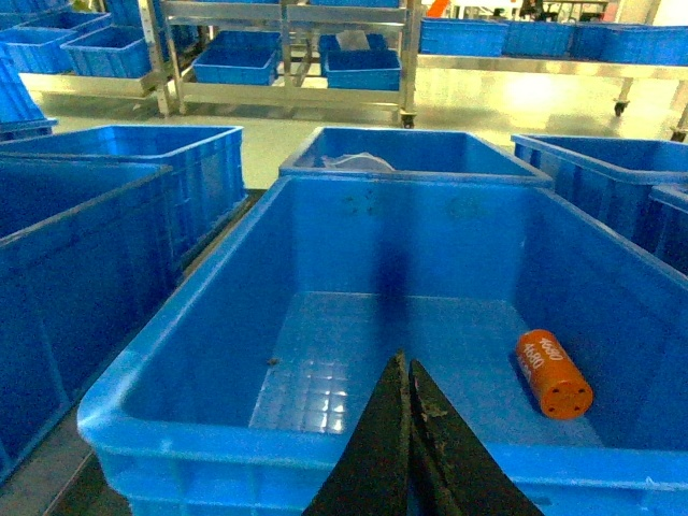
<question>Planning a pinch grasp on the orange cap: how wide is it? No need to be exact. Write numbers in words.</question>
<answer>four centimetres</answer>
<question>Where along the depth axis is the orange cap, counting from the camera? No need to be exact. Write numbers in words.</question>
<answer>thirty-eight centimetres</answer>
